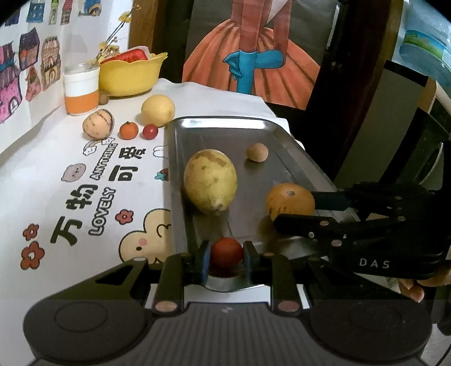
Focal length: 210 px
**To be placed on the yellow bowl at (x=121, y=78), does the tray at (x=246, y=220) have to go down or up in the frame?**
Up.

**which direction in depth does the small red fruit at (x=226, y=253) travel to get to the tray at (x=246, y=220): farther from the camera or closer to it?**
Farther.

**On screen, relative to the yellow bowl at (x=121, y=78), is the small red fruit at (x=226, y=253) up or down?**
Down.

